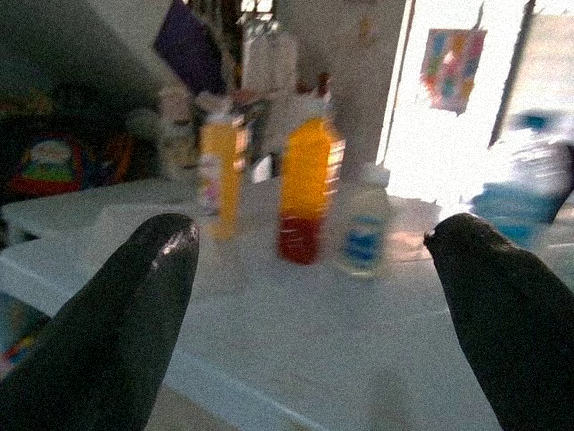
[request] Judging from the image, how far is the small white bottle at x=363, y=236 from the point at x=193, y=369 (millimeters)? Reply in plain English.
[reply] 233 mm
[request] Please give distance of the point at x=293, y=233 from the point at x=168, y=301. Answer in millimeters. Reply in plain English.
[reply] Roughly 351 mm.
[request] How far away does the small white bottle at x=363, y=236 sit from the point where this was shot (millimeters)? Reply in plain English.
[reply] It's 413 mm away.
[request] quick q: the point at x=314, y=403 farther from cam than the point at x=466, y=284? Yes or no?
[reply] yes
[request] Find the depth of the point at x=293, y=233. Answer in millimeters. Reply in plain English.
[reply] About 427 mm from the camera.
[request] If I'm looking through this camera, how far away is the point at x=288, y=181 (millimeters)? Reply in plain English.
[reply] I'd say 428 mm.
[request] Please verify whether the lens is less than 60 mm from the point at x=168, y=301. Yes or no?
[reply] no
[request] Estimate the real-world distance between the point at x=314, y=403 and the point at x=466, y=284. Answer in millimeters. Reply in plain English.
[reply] 189 mm
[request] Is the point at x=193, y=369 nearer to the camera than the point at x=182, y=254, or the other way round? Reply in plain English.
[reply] The point at x=182, y=254 sits closer.
